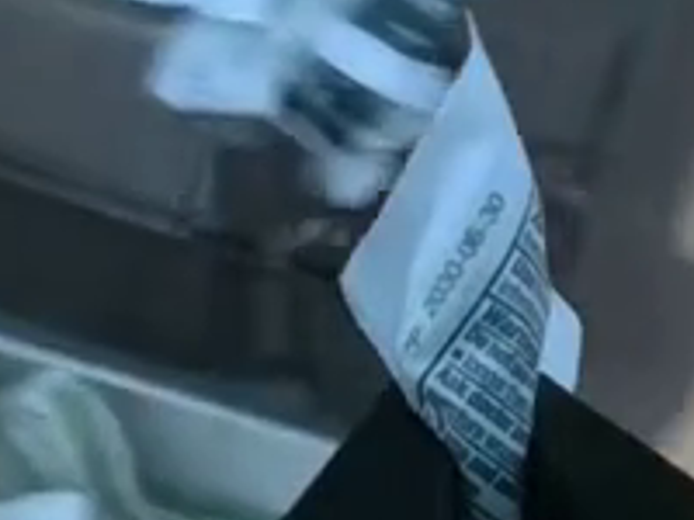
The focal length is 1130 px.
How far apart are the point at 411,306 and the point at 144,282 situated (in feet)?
0.51

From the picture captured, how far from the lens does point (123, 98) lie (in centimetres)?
24.2

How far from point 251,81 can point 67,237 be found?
0.05 metres

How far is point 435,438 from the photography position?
89 millimetres

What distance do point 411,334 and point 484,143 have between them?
0.75 inches

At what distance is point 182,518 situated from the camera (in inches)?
9.60

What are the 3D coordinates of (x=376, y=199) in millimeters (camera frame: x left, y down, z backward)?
(-6, -13, -237)

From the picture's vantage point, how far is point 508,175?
9.9cm

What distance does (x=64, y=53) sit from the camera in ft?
0.79

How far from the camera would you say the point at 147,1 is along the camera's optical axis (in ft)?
0.75

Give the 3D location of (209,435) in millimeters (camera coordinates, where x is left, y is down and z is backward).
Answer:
(30, 38, -246)

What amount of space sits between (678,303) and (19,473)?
0.469ft

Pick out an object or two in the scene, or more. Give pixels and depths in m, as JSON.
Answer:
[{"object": "white sachet", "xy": [452, 223], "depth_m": 0.098}]

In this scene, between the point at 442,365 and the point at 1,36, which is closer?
the point at 442,365

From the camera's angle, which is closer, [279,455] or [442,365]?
[442,365]

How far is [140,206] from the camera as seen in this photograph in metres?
0.24

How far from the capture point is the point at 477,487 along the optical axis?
0.298ft
